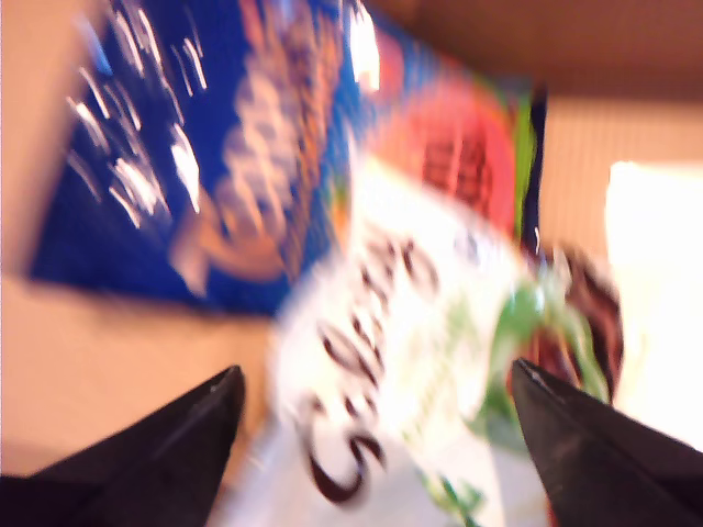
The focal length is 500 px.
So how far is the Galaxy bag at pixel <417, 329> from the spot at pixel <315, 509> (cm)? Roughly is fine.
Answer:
5
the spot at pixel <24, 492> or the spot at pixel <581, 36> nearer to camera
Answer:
spot at pixel <24, 492>
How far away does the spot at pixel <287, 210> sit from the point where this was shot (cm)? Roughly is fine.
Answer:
14
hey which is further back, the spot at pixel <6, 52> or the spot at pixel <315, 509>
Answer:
spot at pixel <6, 52>
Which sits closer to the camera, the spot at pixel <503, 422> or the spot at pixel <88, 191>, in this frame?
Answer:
spot at pixel <88, 191>
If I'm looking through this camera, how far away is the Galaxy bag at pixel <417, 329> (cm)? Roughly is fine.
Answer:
14
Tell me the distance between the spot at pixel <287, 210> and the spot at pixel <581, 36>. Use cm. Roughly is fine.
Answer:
12
